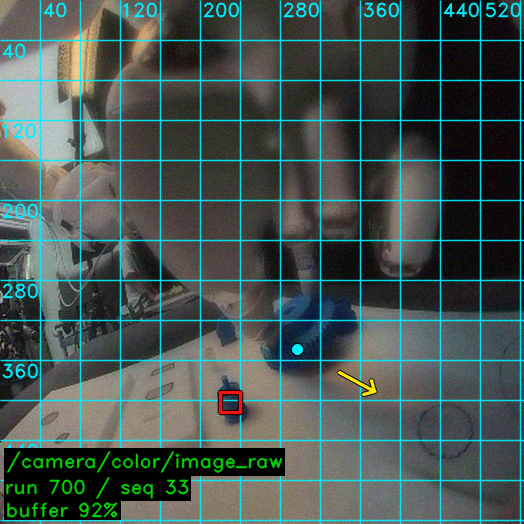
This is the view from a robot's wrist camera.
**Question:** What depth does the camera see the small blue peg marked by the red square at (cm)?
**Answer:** That's 8.8 cm.

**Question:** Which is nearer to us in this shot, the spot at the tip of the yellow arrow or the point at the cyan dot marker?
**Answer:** I'd say the spot at the tip of the yellow arrow.

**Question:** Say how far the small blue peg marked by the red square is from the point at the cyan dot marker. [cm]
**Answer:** Straight line: 4.8 cm.

